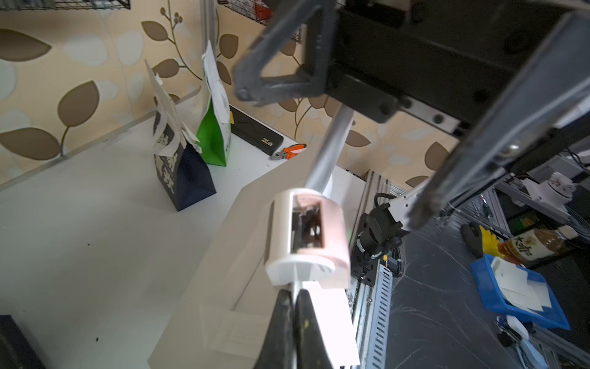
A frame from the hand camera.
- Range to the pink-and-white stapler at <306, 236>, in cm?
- 8.7 centimetres
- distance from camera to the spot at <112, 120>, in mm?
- 573 millimetres
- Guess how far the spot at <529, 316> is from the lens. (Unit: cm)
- 50.8 centimetres
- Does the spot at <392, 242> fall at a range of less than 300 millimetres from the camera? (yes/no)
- no
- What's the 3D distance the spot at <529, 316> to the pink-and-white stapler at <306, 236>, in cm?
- 76.9 centimetres
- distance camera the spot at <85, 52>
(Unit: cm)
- 46.0 centimetres
